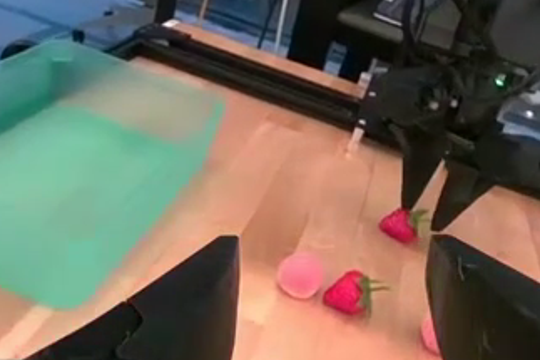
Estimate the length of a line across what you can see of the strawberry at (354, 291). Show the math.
True size ≈ 3.2 cm
Endpoints: (343, 312), (364, 274)
Apparent size = √((364 - 343)² + (312 - 274)²) = 43 px
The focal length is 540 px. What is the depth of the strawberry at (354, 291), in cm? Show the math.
Distance from the camera = focal length × true size / apparent size = 540 × 3.2 / 43 = 40.2 cm
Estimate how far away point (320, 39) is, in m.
0.989
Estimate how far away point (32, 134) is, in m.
0.495
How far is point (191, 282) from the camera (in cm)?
8.2
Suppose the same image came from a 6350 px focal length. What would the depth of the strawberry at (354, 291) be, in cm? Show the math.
Distance from the camera = focal length × true size / apparent size = 6350 × 3.2 / 43 = 472.6 cm
